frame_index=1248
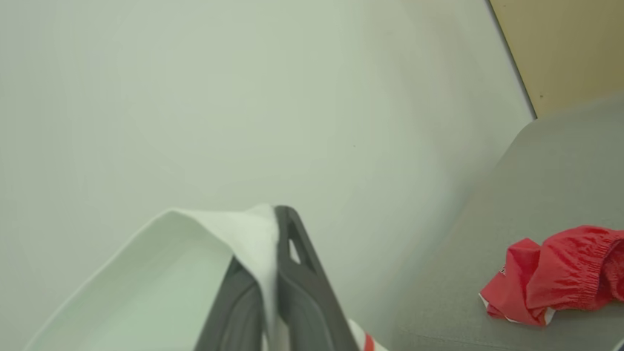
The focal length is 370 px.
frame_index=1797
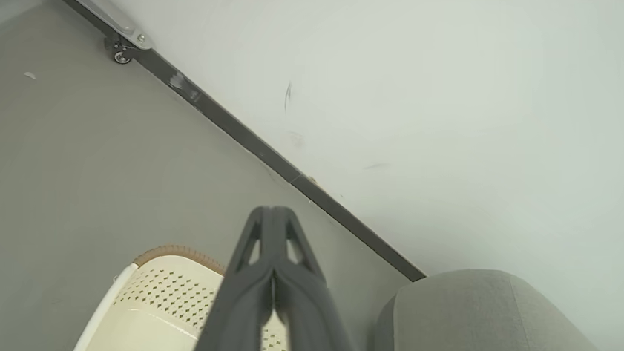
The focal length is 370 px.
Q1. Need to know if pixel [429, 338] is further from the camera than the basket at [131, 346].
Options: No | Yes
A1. Yes

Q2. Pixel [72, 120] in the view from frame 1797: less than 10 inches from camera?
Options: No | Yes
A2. No

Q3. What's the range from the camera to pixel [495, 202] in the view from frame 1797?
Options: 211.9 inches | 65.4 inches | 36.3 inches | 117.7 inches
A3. 36.3 inches

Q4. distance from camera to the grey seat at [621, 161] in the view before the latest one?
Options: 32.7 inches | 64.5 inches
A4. 32.7 inches

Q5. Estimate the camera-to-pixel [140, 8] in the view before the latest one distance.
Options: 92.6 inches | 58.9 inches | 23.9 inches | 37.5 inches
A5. 23.9 inches

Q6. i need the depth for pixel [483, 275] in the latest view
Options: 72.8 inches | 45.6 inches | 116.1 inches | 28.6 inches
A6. 28.6 inches

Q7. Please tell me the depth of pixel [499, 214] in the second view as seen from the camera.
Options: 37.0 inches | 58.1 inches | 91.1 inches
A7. 37.0 inches

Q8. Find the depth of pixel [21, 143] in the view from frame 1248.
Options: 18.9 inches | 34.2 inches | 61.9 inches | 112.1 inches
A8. 18.9 inches

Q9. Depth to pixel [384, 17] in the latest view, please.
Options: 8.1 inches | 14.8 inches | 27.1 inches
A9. 27.1 inches

